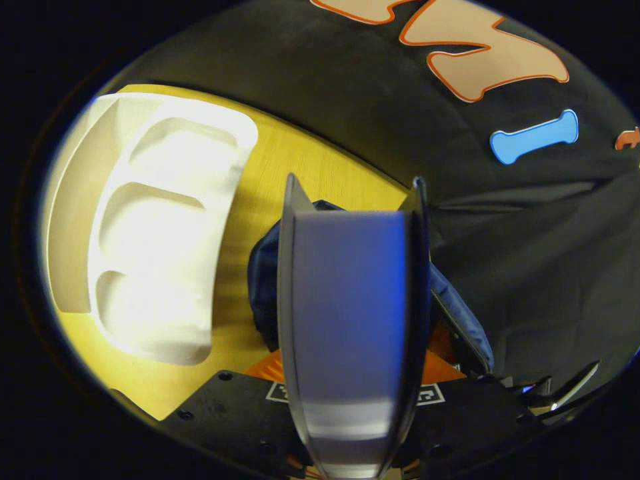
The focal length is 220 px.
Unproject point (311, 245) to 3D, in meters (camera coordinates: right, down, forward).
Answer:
(-0.003, 0.002, 0.071)

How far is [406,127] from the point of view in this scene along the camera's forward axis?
13.75 inches

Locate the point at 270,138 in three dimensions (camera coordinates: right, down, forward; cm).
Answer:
(-11.2, -23.7, 39.1)

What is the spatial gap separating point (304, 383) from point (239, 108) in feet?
1.688

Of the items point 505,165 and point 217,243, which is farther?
point 505,165

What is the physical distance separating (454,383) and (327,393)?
0.055 metres

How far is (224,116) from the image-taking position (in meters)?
0.145

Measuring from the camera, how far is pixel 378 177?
0.573 metres

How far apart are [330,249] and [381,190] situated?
0.548 m

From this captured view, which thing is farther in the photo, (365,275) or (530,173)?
(530,173)

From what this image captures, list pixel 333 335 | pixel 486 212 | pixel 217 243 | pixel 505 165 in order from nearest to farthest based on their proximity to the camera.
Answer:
pixel 333 335 < pixel 217 243 < pixel 505 165 < pixel 486 212

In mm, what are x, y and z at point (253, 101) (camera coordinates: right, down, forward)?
(-160, -336, 353)

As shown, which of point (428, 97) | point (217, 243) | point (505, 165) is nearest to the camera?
point (217, 243)

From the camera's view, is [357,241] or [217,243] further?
[217,243]

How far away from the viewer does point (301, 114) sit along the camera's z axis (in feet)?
1.274

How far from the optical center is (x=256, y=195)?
1.165 feet

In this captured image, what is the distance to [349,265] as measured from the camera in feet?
0.222

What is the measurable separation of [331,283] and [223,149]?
0.156 meters

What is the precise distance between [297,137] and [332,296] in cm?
46.6

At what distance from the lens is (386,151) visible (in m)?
0.461

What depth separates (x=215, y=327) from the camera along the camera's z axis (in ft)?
0.876

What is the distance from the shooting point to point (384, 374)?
0.060 meters
